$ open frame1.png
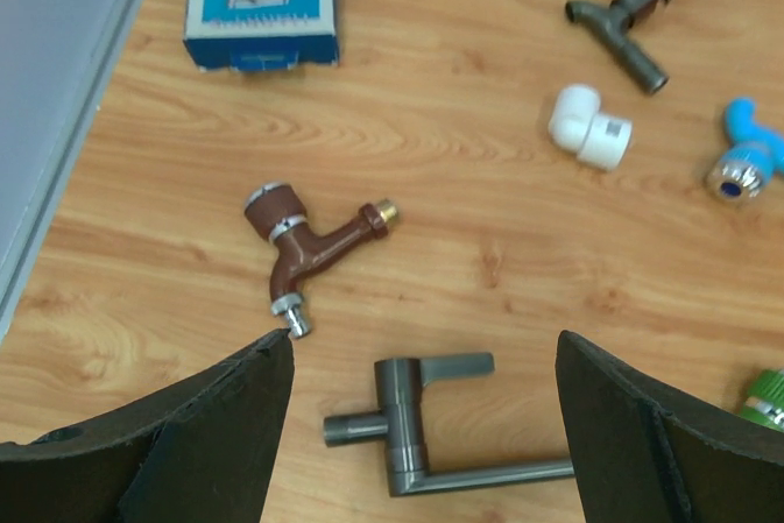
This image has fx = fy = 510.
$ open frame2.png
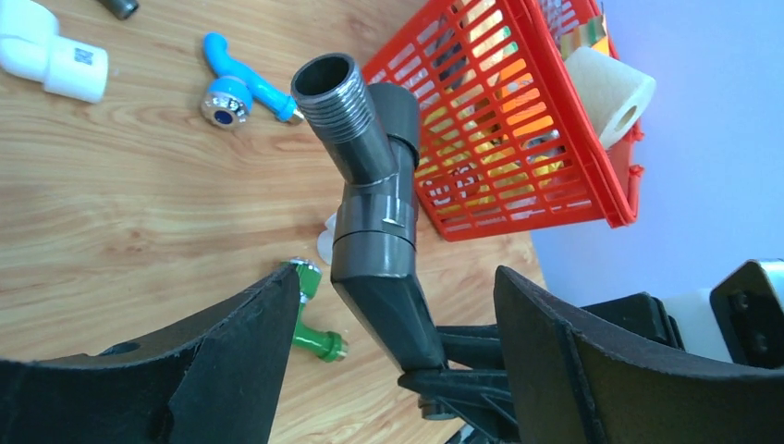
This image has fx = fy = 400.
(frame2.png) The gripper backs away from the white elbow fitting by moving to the right.
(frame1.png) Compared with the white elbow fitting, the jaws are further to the left in the image.
